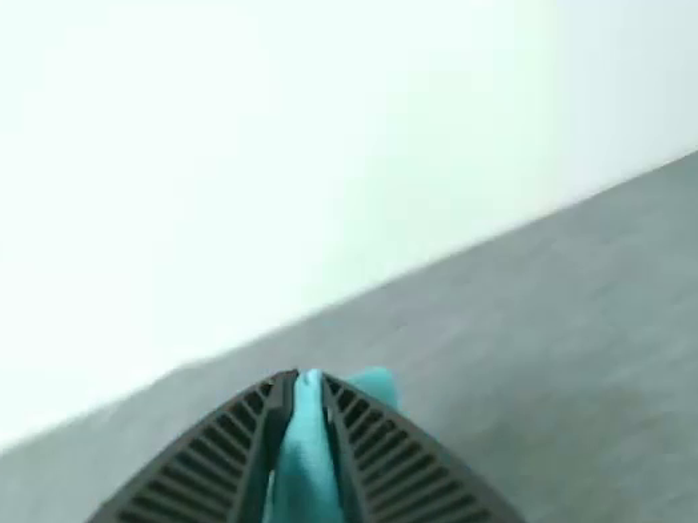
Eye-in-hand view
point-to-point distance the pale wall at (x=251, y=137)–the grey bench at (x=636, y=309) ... 31.6 cm
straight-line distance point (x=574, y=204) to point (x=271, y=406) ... 49.4 cm
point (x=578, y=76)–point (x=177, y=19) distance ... 30.0 cm
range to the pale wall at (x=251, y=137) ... 43.9 cm
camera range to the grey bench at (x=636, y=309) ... 46.1 cm
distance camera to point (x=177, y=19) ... 38.5 cm
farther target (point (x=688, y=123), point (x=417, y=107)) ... point (x=688, y=123)
